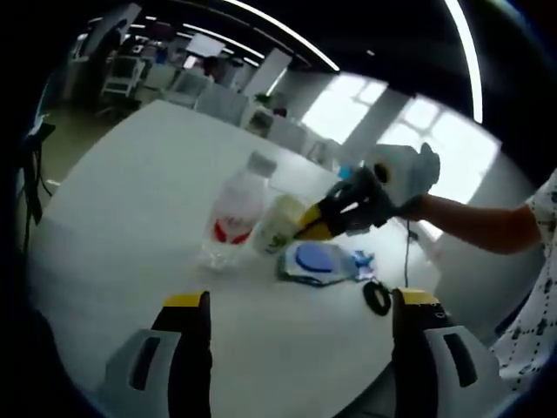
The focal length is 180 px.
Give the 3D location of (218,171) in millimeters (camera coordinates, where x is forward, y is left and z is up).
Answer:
(456, 207, 114)

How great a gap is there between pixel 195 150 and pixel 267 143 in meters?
0.600

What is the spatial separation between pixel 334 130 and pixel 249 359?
153.28 inches

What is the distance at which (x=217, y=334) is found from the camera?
17.2 centimetres

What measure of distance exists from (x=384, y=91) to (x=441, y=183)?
82.99 inches

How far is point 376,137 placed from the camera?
108.22 inches

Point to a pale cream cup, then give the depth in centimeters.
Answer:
[278, 225], 24.2 centimeters

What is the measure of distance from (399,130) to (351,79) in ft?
6.505

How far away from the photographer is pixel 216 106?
1254 mm

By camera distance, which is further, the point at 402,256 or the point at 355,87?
the point at 355,87

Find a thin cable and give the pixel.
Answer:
(406, 256)

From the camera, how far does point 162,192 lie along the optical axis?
0.279 m

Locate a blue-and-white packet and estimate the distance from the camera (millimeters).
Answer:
[318, 261], 392 millimeters

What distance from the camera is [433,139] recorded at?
1999mm

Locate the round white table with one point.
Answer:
(130,218)

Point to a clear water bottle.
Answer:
[235,212]

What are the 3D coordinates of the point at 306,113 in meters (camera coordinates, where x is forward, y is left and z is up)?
(4.157, -0.268, 2.540)

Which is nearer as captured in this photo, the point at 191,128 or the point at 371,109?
the point at 191,128

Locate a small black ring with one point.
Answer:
(377,298)

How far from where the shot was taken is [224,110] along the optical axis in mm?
1322

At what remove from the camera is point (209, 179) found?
1.324 ft

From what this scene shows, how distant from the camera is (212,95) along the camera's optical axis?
116.2 centimetres
